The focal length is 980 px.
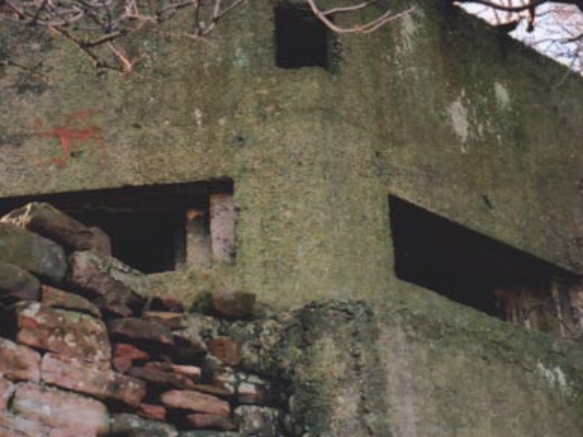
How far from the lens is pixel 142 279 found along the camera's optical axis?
14.7ft

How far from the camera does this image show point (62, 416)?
376 cm

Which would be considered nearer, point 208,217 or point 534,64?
point 208,217

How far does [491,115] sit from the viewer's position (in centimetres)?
601

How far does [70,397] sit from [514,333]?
250 cm

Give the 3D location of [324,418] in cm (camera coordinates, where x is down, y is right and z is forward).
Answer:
(89, 15, 442)

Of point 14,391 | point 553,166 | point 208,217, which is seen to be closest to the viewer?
point 14,391

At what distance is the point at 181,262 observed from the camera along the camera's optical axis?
516cm

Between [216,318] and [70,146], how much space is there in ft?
4.01

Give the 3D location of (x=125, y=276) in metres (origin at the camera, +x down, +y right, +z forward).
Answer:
(0.26, -0.75, 4.38)

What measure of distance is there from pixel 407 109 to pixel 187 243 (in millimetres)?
1446

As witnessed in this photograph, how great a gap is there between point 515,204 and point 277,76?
167 centimetres

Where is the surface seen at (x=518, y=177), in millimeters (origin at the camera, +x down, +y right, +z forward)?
(-248, 1351, 5969)

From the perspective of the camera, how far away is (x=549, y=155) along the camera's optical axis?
6282mm

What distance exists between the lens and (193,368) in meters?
4.36

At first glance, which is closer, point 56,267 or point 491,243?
point 56,267

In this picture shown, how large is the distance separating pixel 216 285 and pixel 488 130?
2099mm

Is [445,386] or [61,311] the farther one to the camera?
[445,386]

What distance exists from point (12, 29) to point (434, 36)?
8.05 ft

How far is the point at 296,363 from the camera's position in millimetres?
4570

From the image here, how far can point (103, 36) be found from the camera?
4.95 meters

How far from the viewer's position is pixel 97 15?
455 cm

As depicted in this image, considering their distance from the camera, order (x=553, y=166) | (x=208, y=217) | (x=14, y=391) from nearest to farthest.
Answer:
1. (x=14, y=391)
2. (x=208, y=217)
3. (x=553, y=166)
